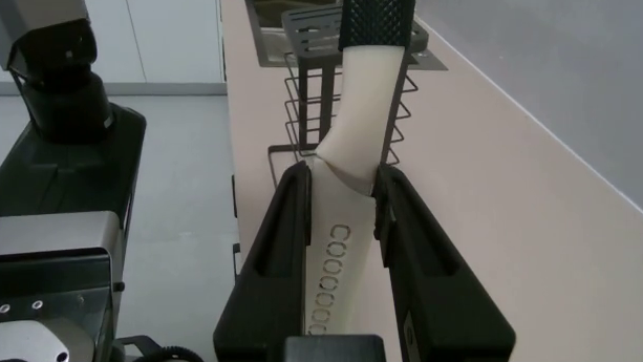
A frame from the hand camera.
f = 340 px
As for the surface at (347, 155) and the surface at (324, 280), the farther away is the surface at (324, 280).
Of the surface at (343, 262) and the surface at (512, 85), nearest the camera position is the surface at (343, 262).
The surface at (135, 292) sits 109 cm from the camera.
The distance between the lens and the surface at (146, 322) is 102 cm.
